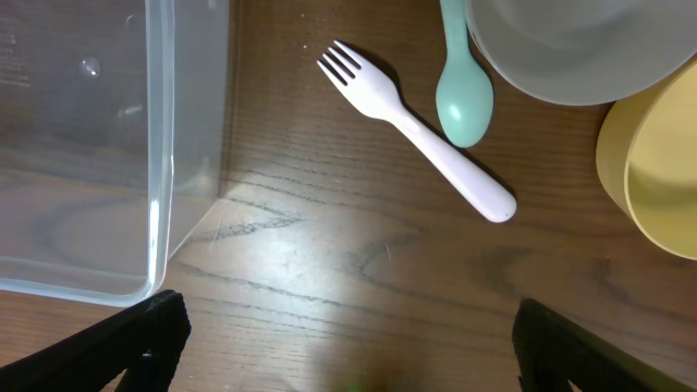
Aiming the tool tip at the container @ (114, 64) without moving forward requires 14.6 cm left and 5.4 cm up.
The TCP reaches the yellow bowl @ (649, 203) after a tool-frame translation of 19.1 cm right, 2.5 cm down and 12.8 cm forward.
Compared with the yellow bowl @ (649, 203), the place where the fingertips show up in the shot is lower.
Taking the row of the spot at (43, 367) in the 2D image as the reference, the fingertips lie above it.
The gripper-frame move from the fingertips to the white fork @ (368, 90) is 1.3 cm right, 4.0 cm up and 14.3 cm forward.
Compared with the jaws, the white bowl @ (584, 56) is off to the right.
